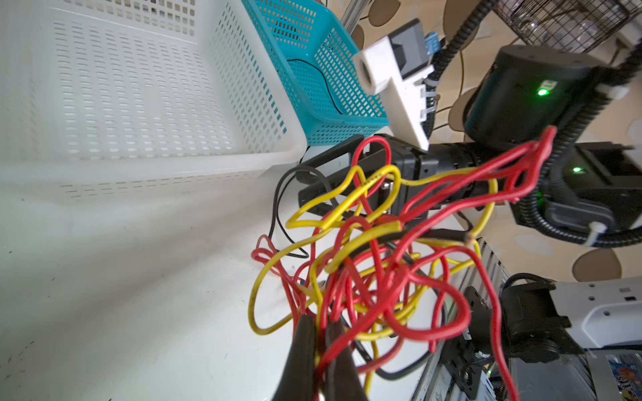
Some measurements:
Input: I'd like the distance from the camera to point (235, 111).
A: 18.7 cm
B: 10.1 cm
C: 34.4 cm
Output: C
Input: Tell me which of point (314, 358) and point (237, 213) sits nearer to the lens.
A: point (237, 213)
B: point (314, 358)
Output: B
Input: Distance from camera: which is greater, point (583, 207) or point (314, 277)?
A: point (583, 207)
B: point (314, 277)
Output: A
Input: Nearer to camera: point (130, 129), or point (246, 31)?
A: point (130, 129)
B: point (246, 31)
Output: A
